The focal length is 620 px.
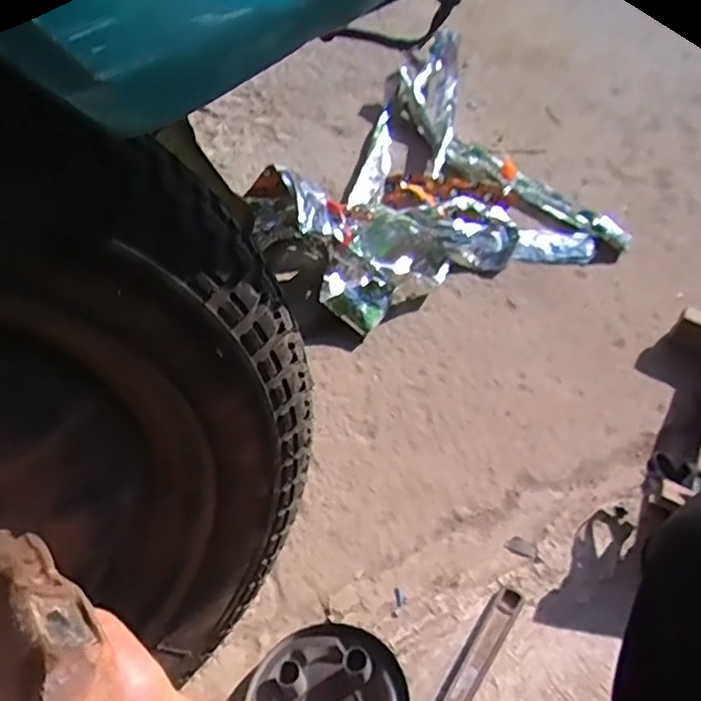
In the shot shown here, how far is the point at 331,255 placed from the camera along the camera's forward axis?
94.2 cm

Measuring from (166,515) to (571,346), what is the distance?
754 mm

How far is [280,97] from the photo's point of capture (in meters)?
1.25

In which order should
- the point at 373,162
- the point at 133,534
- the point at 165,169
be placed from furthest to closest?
1. the point at 373,162
2. the point at 133,534
3. the point at 165,169

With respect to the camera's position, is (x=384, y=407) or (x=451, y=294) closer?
(x=384, y=407)

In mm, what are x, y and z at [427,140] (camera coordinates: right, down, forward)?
(151, -412, 1208)

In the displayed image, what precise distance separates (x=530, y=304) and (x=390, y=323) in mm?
233

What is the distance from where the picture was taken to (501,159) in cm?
117.1

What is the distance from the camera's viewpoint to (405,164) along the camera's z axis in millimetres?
1167

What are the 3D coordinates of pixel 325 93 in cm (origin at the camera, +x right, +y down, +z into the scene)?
(-5.1, -51.6, 123.8)

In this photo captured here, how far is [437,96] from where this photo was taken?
125.1cm

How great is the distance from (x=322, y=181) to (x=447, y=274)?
303 millimetres

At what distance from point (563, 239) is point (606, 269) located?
0.09 m

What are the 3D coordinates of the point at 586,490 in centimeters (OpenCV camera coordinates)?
(31.5, 18.7, 82.3)

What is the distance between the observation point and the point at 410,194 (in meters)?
1.04

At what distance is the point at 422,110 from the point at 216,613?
1075mm

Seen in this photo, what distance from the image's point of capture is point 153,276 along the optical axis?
231 millimetres

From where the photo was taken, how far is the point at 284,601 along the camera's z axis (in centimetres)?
72.3

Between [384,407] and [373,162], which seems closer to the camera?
[384,407]

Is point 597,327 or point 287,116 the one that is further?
point 287,116

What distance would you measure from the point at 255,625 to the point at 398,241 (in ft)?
1.98

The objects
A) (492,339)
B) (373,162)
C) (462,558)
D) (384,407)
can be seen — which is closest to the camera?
(462,558)

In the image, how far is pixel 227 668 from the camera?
2.226ft
